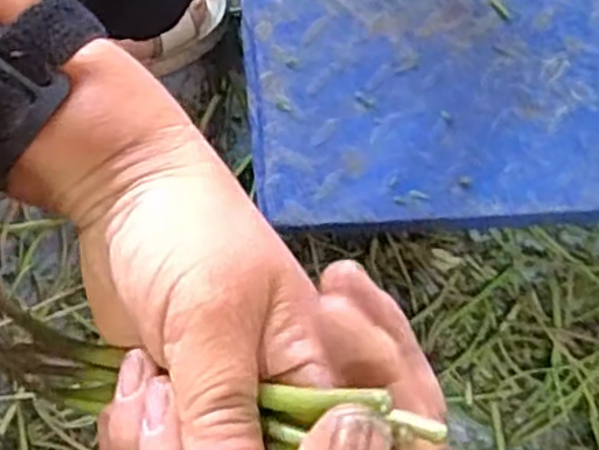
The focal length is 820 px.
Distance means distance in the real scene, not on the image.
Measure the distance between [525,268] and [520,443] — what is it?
0.146 meters

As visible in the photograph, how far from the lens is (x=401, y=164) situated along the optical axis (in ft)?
2.171

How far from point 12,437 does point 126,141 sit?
1.715ft

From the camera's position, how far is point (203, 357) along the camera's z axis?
217 mm

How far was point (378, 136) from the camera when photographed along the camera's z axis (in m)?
0.662

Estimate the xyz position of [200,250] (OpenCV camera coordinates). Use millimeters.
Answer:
(-27, 7, 225)

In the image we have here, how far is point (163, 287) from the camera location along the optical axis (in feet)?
0.729

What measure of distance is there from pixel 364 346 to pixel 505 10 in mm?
544

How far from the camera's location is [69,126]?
23.8 cm

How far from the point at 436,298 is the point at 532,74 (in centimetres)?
20.5

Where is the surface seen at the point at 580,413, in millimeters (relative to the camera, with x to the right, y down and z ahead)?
(230, 154, 763)

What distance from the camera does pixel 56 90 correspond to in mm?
238

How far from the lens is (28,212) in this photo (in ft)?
2.303

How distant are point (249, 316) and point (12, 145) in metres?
0.087

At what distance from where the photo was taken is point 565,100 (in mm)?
696

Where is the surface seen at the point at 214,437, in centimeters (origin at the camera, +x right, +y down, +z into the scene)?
(-2.2, 5.2, 21.3)

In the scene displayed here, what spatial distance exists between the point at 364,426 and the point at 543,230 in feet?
2.032

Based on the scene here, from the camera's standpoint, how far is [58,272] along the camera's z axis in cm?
70.7
